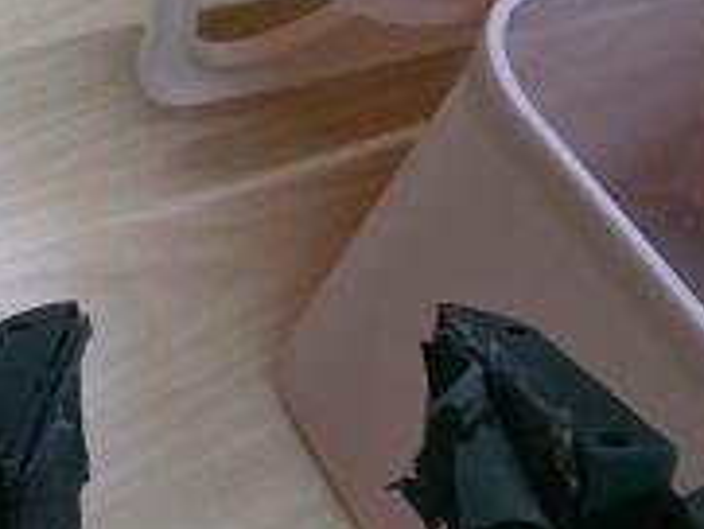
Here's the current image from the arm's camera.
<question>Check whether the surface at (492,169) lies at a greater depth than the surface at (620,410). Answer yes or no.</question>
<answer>Yes.</answer>
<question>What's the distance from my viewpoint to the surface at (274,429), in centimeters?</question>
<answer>Its depth is about 23.8cm.</answer>
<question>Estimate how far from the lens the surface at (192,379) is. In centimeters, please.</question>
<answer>It's roughly 23.6cm from the lens.</answer>
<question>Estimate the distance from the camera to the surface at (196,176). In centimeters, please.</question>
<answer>Depth: 27.7cm.</answer>
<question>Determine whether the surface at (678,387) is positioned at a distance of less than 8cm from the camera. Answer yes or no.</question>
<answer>No.</answer>
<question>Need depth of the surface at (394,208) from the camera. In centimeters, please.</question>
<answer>I'd say 18.4cm.</answer>
